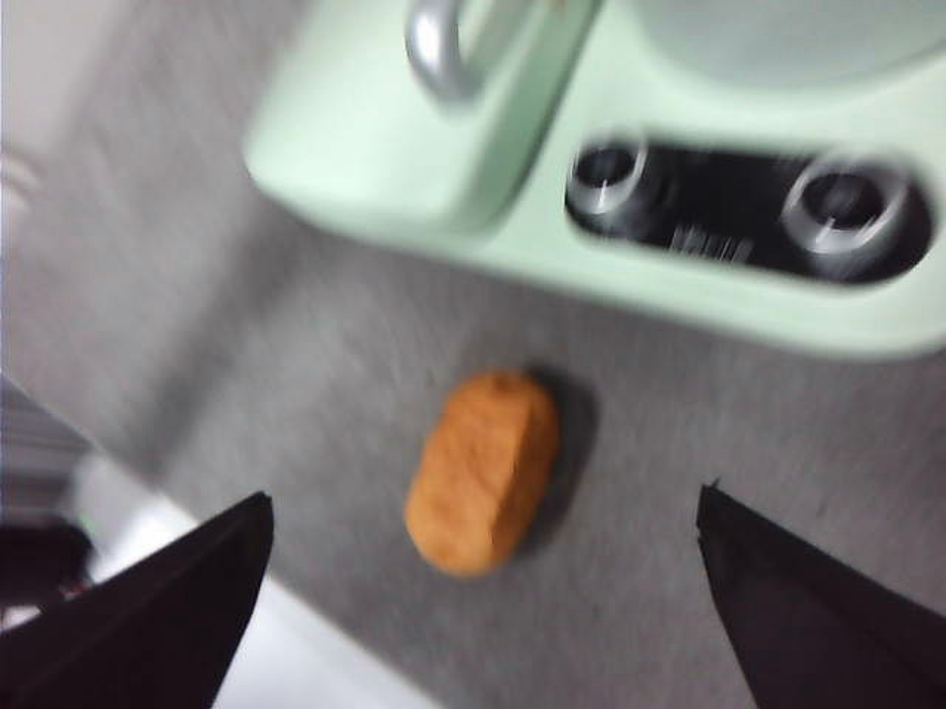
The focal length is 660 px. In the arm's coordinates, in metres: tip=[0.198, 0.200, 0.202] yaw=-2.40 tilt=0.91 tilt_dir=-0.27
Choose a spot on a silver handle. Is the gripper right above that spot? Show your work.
Silver handle: at (432, 36)
Spot straight below the gripper: (743, 564)
Offset right in the picture ≈ -0.063 m
Offset up in the picture ≈ 0.195 m
Picture right, in the arm's axes = (cos(yaw), sin(yaw)) = (cos(-2.40), sin(-2.40)) = (-0.737, -0.675)
Picture up, in the arm's axes = (-sin(yaw), cos(yaw)) = (0.675, -0.737)
Move = offset right × picture right + offset up × picture up = -0.063 × (-0.737, -0.675) + 0.195 × (0.675, -0.737) = (0.178, -0.101) m
New position = tip + move = (0.198, 0.200) + (0.178, -0.101) = (0.376, 0.099) m
Length of the move = √(0.178² + (-0.101)²) = 0.205 m
Lined up (within 0.02 m)? 0.205 ≥ 0.02, so no
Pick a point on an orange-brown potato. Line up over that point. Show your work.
Orange-brown potato: at (491, 449)
Spot straight below the gripper: (743, 564)
Offset right in the picture ≈ -0.085 m
Offset up in the picture ≈ 0.045 m
Picture right, in the arm's axes = (cos(yaw), sin(yaw)) = (cos(-2.40), sin(-2.40)) = (-0.737, -0.675)
Picture up, in the arm's axes = (-sin(yaw), cos(yaw)) = (0.675, -0.737)
Move = offset right × picture right + offset up × picture up = -0.085 × (-0.737, -0.675) + 0.045 × (0.675, -0.737) = (0.093, 0.024) m
New position = tip + move = (0.198, 0.200) + (0.093, 0.024) = (0.291, 0.224) m
Length of the move = √(0.093² + 0.024²) = 0.096 m
Lined up to begin with (within 0.02 m)? 0.096 ≥ 0.02, so no
